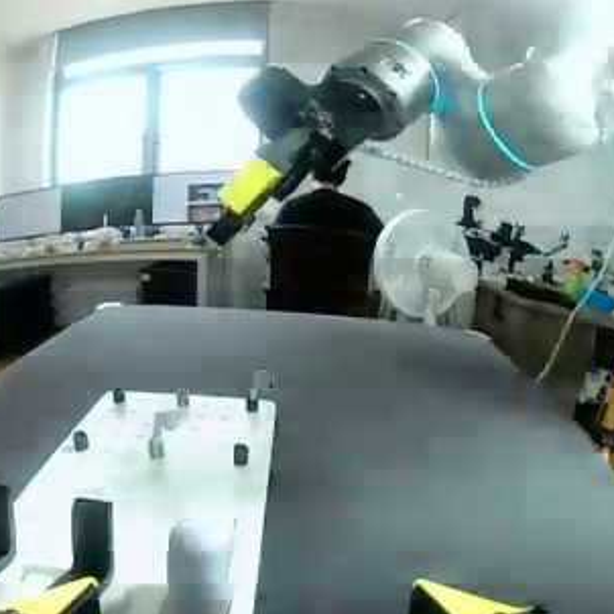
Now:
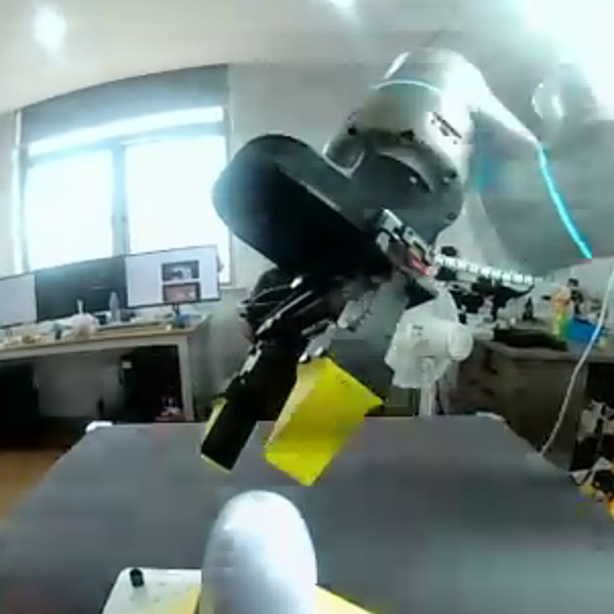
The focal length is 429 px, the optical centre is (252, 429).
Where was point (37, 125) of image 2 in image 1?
[74, 47]
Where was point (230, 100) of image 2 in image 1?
[270, 35]
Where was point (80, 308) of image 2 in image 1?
[105, 221]
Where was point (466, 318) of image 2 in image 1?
[482, 264]
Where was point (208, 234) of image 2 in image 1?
[234, 161]
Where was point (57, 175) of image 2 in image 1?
[91, 96]
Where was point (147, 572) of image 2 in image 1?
[128, 392]
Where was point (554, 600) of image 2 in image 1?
[501, 464]
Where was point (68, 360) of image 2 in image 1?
[87, 271]
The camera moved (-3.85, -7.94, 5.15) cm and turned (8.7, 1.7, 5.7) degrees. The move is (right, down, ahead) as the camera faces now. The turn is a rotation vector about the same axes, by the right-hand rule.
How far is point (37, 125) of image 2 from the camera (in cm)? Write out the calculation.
Same point in image 1: (74, 47)
Lens distortion: too large to triangulate
Depth by eye ≈ 229.7 cm
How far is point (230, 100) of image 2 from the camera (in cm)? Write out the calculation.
Same point in image 1: (270, 35)
Lens distortion: too large to triangulate
Depth by eye ≈ 221.7 cm
